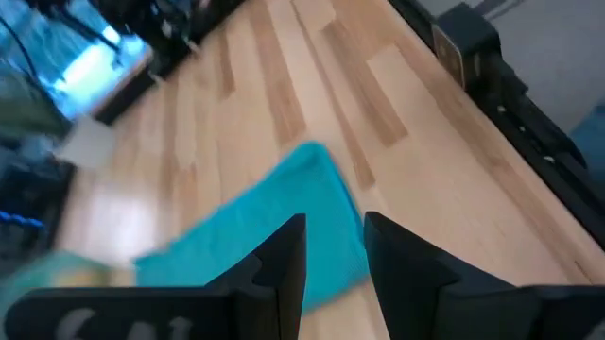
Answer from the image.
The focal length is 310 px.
* **viewer distance to the surface at (12, 194):** 254.1cm
* **viewer distance to the surface at (419, 32):** 29.7cm
* **viewer distance to the surface at (509, 176):** 20.4cm
* **viewer distance to the surface at (85, 183):** 63.6cm
